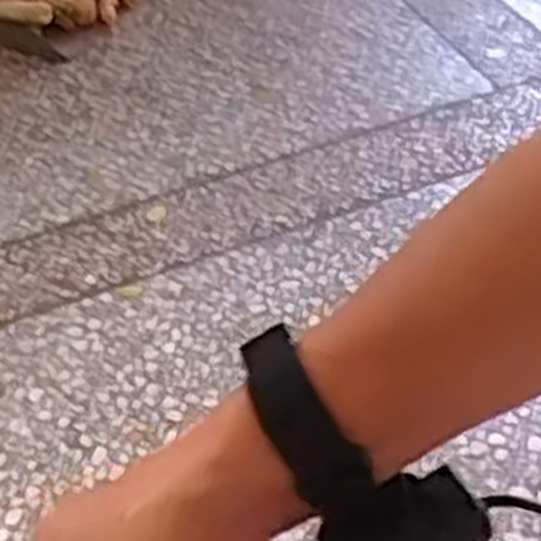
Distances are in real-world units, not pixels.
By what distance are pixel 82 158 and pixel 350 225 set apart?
0.409 m

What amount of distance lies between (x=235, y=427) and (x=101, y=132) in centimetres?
118.2

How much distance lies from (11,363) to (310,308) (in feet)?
1.132

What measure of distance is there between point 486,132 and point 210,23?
1.699 feet

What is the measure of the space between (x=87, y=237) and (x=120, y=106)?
29.4cm

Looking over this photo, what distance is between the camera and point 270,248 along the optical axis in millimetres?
1301

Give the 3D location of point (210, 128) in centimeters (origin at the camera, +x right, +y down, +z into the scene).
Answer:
(-8.8, -20.6, 150.2)

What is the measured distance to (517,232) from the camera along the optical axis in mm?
347

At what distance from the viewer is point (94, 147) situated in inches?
58.45

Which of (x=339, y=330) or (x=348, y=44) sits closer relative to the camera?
(x=339, y=330)

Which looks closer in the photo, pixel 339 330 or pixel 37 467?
pixel 339 330

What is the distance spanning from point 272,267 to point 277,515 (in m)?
0.888

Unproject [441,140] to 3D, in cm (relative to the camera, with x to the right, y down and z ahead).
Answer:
(23.6, -17.9, 142.9)

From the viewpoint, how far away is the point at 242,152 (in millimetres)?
1438

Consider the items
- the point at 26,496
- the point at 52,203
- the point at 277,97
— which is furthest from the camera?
the point at 277,97

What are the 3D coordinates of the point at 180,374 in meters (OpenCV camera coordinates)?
(-0.098, 0.112, 1.160)

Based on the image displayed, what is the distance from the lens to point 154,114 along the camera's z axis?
152.8cm

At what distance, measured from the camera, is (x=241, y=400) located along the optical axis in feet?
1.248

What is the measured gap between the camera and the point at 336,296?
4.048 feet

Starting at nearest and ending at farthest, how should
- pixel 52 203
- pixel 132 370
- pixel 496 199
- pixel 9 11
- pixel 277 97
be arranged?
pixel 496 199 < pixel 132 370 < pixel 52 203 < pixel 277 97 < pixel 9 11

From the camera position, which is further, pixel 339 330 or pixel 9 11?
pixel 9 11

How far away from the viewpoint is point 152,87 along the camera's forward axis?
1.578 m

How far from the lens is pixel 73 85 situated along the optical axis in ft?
5.251
